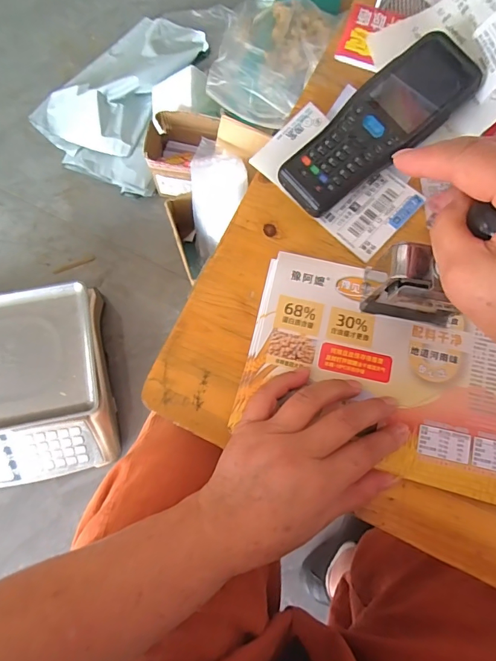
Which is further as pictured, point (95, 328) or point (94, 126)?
point (94, 126)

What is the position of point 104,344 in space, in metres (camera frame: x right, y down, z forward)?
(-0.280, 0.028, 0.812)

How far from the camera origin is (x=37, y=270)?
883mm

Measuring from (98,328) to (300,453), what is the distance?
636 millimetres

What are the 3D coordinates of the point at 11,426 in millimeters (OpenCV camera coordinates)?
(-417, 169, 733)

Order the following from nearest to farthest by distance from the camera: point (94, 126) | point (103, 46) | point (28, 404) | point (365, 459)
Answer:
point (365, 459)
point (28, 404)
point (94, 126)
point (103, 46)

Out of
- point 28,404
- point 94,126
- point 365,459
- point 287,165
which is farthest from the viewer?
point 94,126

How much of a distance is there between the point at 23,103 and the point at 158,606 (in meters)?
1.10

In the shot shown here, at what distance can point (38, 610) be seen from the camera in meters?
0.25

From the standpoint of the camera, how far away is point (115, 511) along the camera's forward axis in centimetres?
32.6

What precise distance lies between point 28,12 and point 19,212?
596mm

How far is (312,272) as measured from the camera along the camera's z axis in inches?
12.73

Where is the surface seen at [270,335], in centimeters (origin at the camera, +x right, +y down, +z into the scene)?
(1.7, 0.3, 31.3)

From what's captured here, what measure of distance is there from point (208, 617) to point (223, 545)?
0.10 meters

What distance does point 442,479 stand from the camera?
0.968 ft

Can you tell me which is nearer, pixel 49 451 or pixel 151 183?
pixel 49 451

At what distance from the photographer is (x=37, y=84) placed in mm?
981

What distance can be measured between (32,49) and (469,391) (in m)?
1.23

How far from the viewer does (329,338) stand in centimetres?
31.4

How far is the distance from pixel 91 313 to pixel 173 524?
58.9 centimetres

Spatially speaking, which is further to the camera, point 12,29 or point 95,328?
point 12,29

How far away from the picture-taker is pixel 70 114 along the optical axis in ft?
3.05

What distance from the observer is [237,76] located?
2.333ft
